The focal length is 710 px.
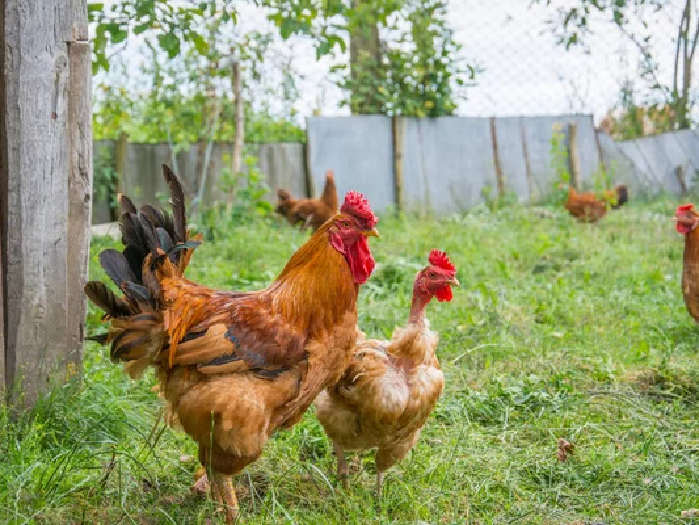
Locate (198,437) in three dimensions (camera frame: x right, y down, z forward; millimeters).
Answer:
(-586, 680, 2741)

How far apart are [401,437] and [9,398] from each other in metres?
1.74

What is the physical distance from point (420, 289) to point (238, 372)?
0.94 m

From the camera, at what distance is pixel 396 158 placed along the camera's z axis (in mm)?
10619

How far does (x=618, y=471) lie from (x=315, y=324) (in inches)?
59.2

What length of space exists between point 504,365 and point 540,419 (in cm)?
67

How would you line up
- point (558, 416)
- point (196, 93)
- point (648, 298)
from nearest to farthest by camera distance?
point (558, 416), point (648, 298), point (196, 93)

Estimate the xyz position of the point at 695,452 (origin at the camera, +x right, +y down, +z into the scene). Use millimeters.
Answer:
(1617, 885, 3303)

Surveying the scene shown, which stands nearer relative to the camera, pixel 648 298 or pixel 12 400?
pixel 12 400

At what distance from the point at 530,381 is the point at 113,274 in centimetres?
241

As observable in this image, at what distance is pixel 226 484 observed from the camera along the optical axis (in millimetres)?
2803

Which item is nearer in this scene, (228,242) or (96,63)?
(96,63)

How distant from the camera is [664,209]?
405 inches

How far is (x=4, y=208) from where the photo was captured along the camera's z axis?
3.05 m

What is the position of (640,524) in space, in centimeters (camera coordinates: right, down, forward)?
(112, 101, 273)

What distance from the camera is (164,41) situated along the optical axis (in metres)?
4.46

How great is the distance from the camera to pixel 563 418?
12.1 ft

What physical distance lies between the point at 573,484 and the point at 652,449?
48 cm

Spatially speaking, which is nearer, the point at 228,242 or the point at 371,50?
the point at 228,242

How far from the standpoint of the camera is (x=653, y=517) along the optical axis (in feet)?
9.02

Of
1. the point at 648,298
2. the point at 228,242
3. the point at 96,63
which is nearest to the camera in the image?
the point at 96,63

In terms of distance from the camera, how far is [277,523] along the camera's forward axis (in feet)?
8.96

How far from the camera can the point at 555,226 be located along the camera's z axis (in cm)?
916
